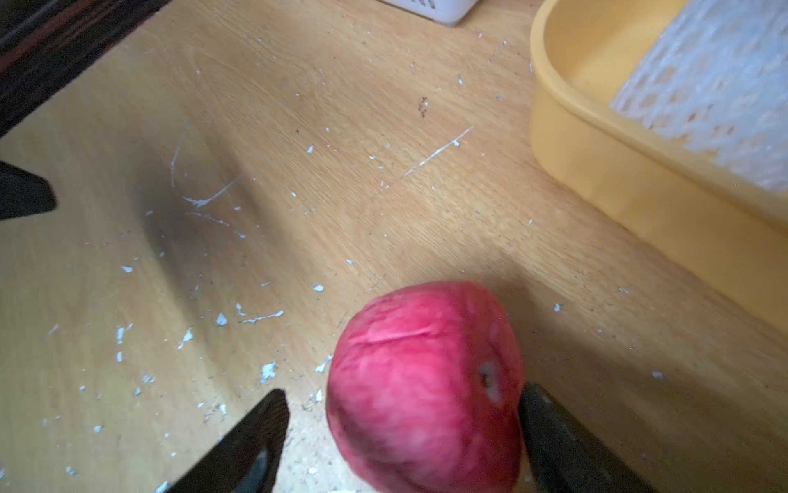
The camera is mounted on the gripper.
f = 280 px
* **end effector lateral offset to the red apple at [426, 384] (cm):** 0.7 right
* **Vertical direction from the gripper's centerline to the red apple at [426, 384] in wrist view:** up
